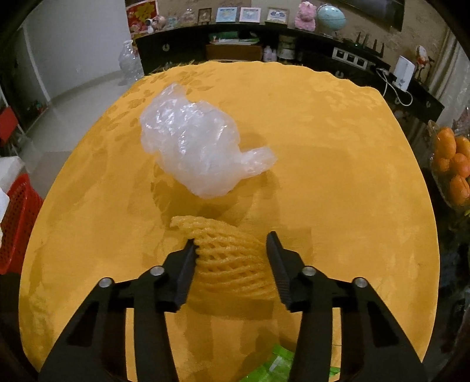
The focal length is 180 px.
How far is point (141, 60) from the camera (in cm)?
90.8
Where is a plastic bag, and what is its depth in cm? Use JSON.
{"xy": [194, 140], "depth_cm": 11.5}
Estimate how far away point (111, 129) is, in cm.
21.3
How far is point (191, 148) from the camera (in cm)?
11.6
